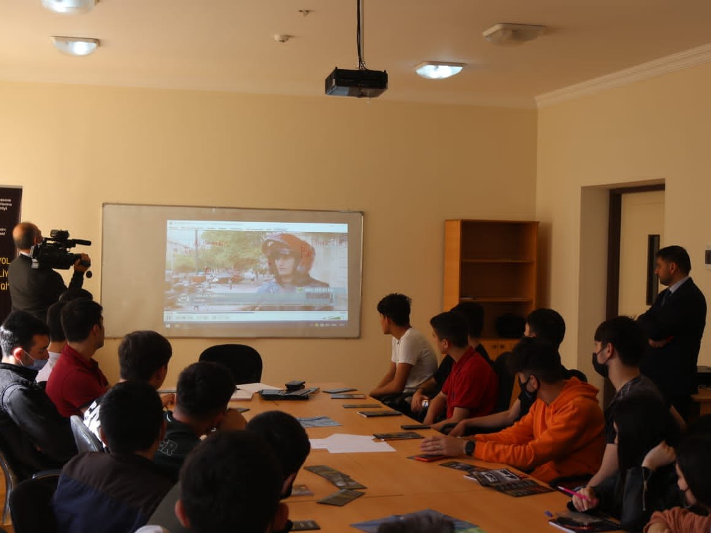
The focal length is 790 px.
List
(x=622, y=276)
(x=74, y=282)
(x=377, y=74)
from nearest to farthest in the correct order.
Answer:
(x=377, y=74), (x=74, y=282), (x=622, y=276)

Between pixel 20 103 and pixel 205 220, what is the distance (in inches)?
71.0

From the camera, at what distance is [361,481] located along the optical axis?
118 inches

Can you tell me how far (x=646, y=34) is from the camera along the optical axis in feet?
17.3

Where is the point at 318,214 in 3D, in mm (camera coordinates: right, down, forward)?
(-340, -476, 7230)

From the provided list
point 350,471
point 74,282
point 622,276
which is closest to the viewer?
point 350,471

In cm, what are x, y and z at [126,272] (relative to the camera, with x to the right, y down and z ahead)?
(-198, 6, 689)

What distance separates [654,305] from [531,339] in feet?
6.24

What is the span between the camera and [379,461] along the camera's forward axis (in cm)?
330

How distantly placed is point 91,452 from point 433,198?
217 inches

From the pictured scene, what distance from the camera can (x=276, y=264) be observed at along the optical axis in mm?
7181

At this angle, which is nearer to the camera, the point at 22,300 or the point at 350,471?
the point at 350,471

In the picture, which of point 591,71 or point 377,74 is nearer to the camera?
point 377,74

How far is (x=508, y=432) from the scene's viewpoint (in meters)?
3.69

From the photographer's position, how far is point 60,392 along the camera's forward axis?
3688 millimetres

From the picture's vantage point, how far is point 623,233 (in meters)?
6.88

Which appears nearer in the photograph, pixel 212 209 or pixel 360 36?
pixel 360 36

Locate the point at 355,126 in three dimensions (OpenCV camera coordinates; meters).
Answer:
(0.00, -1.29, 7.28)

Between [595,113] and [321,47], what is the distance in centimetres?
250

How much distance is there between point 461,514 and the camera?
2596mm

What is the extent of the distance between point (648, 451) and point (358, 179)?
4.98 metres

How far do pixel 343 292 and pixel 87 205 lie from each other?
2.36 meters

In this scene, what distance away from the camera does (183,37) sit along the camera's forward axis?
18.5 feet
